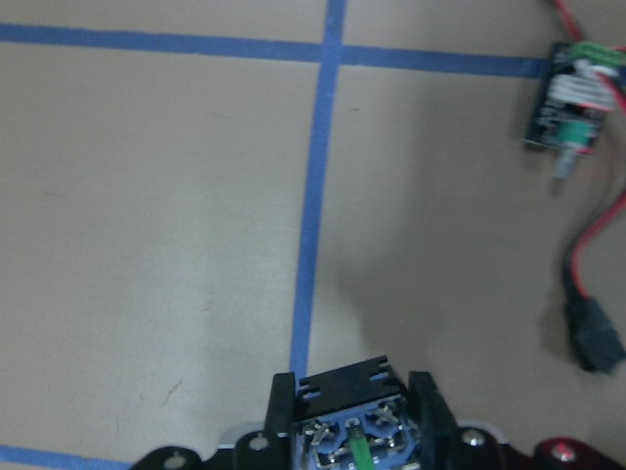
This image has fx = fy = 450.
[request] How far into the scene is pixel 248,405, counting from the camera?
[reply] About 25.1 cm from the camera.
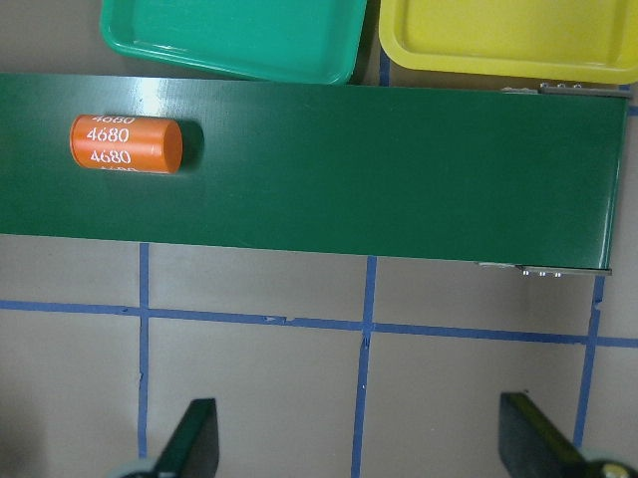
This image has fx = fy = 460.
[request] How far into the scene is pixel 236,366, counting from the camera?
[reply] About 51.4 cm from the camera.
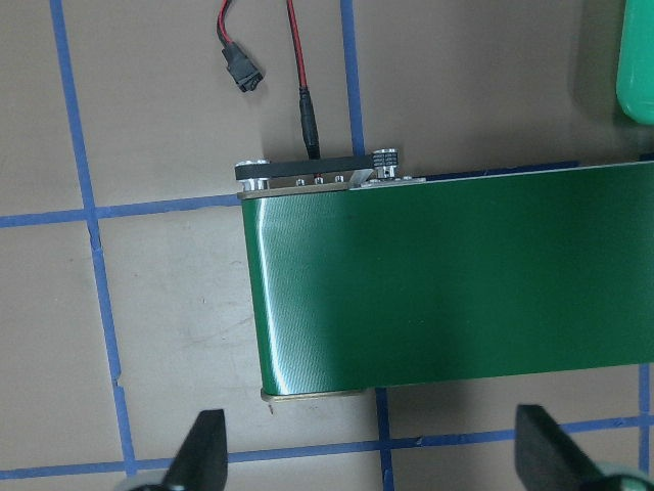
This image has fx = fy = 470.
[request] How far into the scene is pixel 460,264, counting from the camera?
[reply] About 34.6 cm from the camera.
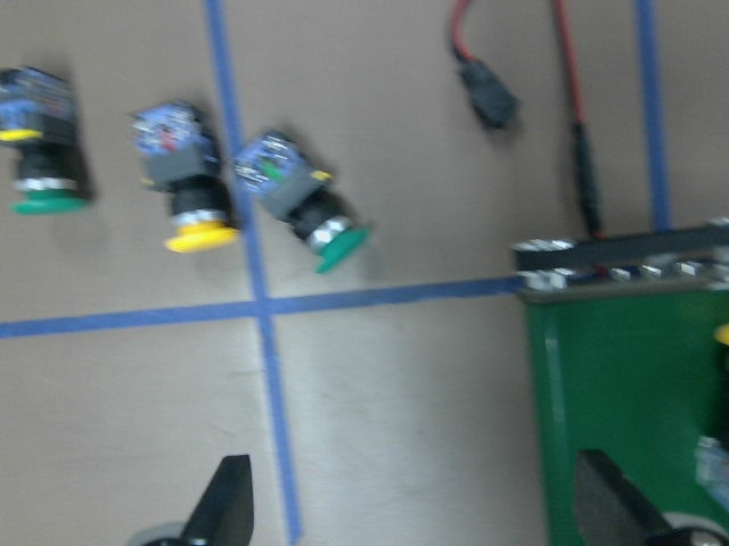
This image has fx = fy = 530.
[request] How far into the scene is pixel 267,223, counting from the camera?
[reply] About 32.0 cm from the camera.
